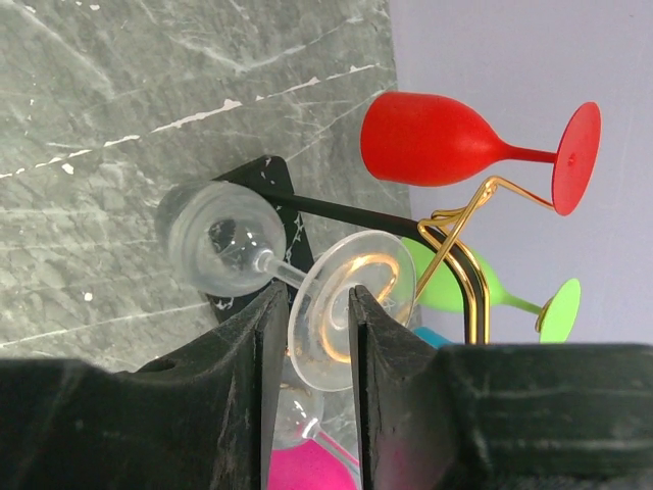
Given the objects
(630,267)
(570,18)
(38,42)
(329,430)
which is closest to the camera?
(38,42)

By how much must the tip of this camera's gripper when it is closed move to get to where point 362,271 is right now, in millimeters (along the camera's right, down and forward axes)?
(15, -5, 17)

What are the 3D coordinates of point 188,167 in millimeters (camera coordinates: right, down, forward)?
(-144, -73, 394)

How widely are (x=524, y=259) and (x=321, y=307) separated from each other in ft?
1.664

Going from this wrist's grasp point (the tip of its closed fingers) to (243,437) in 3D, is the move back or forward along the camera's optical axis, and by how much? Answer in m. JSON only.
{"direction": "back", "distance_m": 0.075}

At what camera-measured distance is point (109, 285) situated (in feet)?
1.193

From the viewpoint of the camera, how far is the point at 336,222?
56.1cm

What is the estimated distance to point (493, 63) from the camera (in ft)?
1.612

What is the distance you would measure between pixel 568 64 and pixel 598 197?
0.158 metres

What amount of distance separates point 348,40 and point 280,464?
491mm

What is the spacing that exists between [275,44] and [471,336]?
0.360 meters

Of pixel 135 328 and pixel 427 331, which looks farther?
pixel 427 331

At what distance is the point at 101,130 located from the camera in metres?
0.334

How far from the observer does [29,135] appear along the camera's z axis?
300mm

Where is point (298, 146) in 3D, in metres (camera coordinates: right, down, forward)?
(-0.043, -0.116, 0.487)

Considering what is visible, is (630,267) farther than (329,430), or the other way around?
(329,430)

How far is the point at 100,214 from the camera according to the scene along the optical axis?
0.346 meters

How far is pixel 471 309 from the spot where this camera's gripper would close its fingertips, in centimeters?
15.6

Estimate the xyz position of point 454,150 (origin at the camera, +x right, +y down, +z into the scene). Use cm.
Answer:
(9.5, -7.2, 31.7)

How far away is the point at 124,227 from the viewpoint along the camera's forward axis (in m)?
0.363

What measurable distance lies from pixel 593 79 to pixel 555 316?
26.9 cm

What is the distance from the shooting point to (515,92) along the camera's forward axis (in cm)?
48.9

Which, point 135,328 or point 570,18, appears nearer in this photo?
point 135,328

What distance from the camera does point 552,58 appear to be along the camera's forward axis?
0.447 metres

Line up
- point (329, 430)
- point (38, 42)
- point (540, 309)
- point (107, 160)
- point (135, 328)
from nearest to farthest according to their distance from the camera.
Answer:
point (38, 42) → point (107, 160) → point (540, 309) → point (135, 328) → point (329, 430)

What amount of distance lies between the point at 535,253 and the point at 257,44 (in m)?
0.453

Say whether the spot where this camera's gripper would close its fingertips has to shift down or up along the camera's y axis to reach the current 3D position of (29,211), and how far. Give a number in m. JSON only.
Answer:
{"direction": "up", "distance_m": 0.040}
